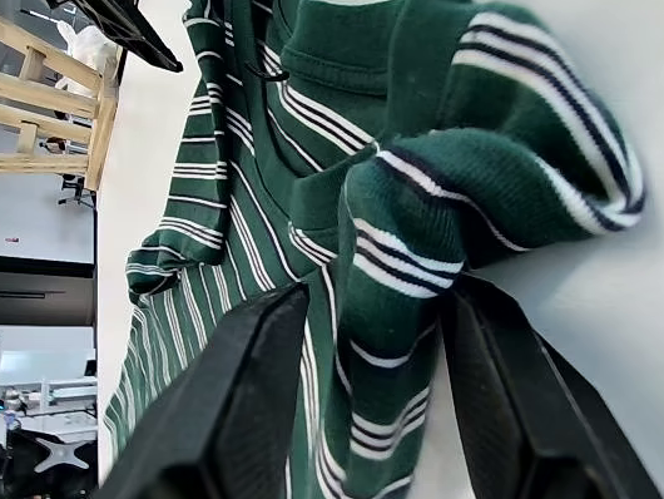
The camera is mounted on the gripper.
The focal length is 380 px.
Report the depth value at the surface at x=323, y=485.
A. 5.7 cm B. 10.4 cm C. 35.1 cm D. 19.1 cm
B
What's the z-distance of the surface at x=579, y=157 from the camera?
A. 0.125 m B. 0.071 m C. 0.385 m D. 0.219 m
B
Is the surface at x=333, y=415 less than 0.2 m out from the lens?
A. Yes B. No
A
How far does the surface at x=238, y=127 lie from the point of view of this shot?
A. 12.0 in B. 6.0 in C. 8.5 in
C
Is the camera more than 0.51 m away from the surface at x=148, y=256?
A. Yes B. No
B
